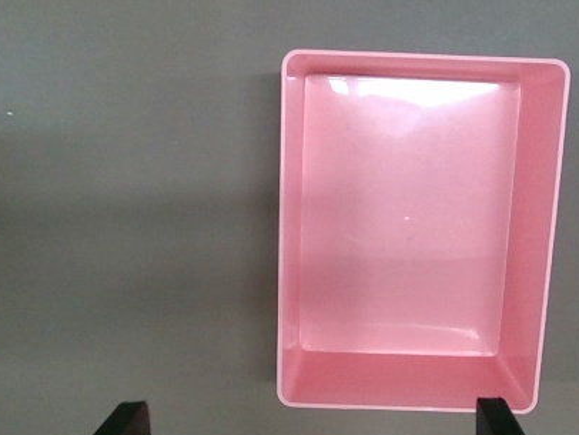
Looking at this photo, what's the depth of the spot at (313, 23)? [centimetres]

54.1 cm.

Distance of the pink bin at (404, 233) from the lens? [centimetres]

57.1 cm.

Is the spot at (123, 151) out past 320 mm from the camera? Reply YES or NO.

YES.

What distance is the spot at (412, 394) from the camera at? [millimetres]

524 mm.

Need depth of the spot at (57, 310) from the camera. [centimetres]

63.2 cm.

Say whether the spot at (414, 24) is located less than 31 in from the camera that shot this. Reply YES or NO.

YES.

